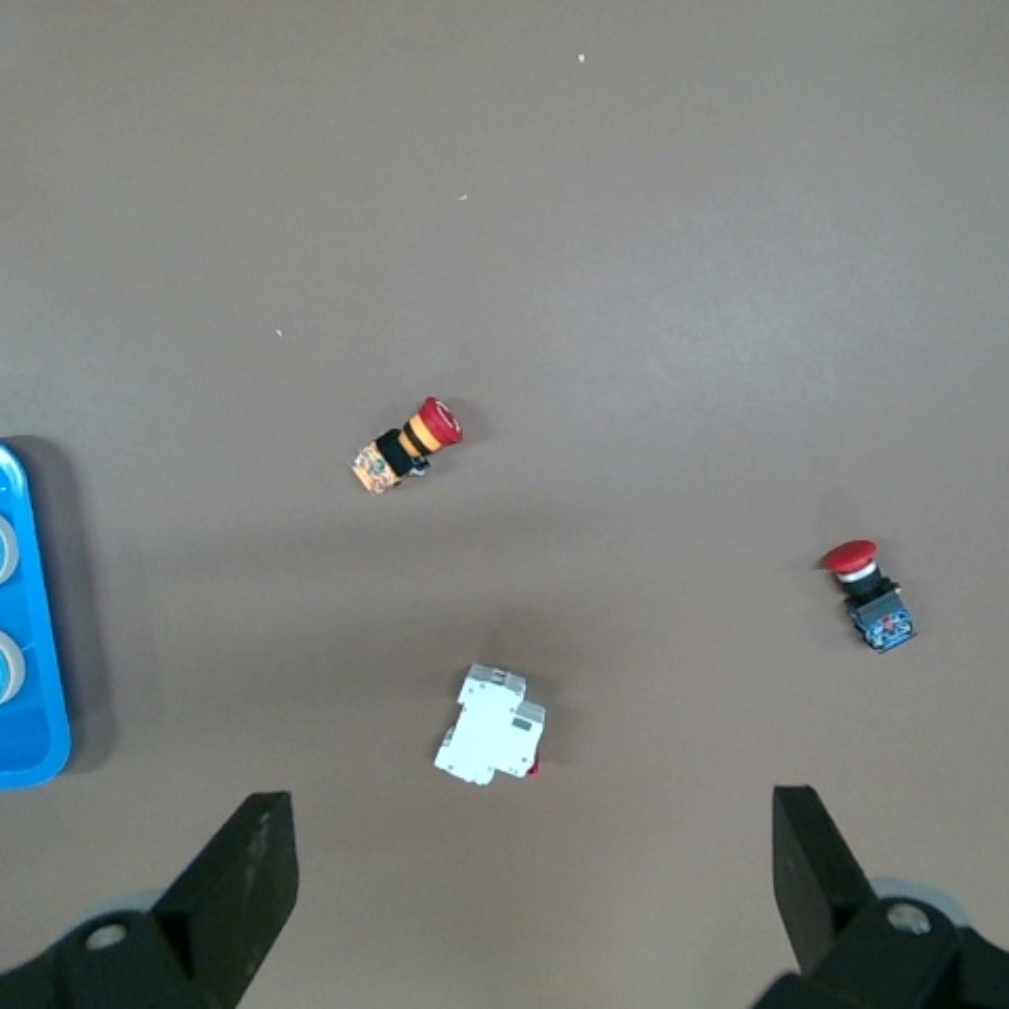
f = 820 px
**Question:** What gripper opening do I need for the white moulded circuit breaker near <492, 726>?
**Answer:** 6.4 centimeters.

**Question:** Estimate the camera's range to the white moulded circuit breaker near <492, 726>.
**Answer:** 59.2 centimeters.

